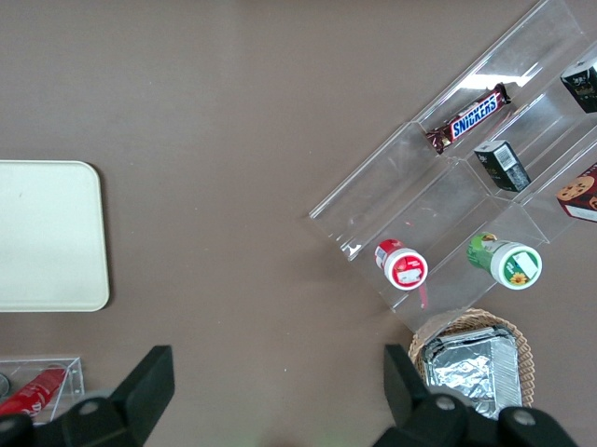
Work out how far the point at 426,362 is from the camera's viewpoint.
57.9 centimetres
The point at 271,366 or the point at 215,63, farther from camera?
the point at 271,366
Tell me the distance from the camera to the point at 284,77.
58.3 centimetres
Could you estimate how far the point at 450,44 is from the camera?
58.3 centimetres
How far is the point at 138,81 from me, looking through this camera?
58.2 centimetres
